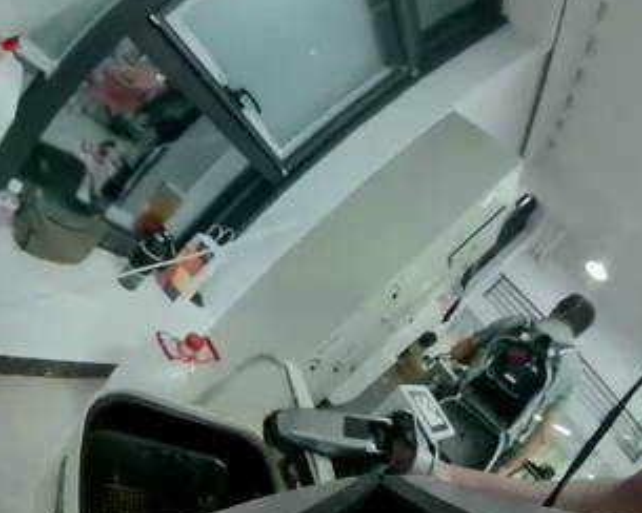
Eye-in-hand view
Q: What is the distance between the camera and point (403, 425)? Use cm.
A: Its depth is about 25.2 centimeters.
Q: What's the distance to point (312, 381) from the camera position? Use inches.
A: 56.3 inches.
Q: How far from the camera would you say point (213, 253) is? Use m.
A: I'd say 1.306 meters.
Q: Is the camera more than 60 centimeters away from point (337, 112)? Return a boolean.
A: true
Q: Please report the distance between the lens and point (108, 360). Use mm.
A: Approximately 1096 millimeters.
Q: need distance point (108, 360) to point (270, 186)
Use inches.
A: Looks like 40.4 inches.
